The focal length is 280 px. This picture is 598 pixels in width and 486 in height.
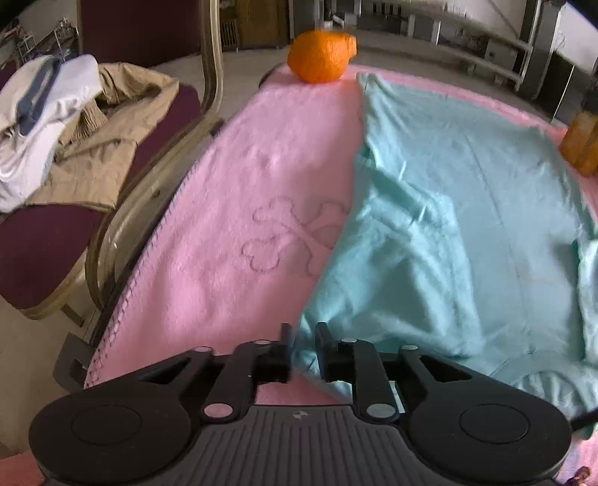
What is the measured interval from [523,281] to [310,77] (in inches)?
15.31

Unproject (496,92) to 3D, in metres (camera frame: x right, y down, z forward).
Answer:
(1.579, -1.384, 1.506)

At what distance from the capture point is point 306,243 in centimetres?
22.6

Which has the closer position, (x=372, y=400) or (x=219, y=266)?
(x=372, y=400)

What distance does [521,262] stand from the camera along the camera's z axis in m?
0.223

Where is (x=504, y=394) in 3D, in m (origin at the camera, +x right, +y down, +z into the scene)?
(0.056, 0.036, 0.056)

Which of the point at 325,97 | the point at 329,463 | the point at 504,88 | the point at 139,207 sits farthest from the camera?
the point at 504,88

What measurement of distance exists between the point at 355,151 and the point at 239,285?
21.0cm

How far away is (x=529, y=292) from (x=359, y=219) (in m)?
0.188

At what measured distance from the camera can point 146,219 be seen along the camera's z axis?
0.813 feet

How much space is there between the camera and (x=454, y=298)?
18.9 centimetres

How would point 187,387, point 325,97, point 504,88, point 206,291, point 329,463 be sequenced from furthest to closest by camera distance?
point 504,88
point 325,97
point 206,291
point 187,387
point 329,463

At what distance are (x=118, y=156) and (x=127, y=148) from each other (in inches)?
0.52

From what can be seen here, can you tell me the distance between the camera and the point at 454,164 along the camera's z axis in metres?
0.306

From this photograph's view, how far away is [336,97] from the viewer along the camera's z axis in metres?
0.395

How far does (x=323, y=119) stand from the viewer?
1.140 ft

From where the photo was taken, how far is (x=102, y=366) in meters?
0.157

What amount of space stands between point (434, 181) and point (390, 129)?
0.111m

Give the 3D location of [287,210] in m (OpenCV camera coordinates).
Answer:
(-0.012, -0.048, 0.246)

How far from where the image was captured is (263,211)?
0.244 meters

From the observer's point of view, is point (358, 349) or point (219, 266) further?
point (219, 266)

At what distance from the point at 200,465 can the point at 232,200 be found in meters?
0.236

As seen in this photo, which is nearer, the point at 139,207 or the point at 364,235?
the point at 364,235
